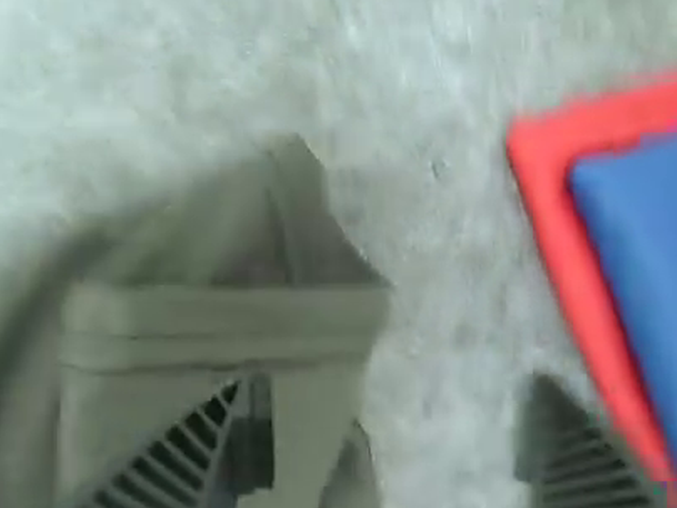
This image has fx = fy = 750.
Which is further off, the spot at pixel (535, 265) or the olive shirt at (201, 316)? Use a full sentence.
In this photo, of the spot at pixel (535, 265) and the olive shirt at (201, 316), the more distant one is the spot at pixel (535, 265).

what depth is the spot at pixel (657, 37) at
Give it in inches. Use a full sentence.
The spot at pixel (657, 37) is at a depth of 11.4 inches.

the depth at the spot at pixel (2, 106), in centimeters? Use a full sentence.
Measured from the camera, the spot at pixel (2, 106) is 21.9 centimeters away.

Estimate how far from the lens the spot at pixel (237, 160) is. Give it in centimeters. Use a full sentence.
Relative to the camera, the spot at pixel (237, 160) sits at a depth of 23.6 centimeters.

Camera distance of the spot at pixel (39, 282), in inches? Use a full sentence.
The spot at pixel (39, 282) lies at roughly 8.3 inches from the camera.

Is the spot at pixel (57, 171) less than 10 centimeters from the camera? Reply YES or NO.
NO

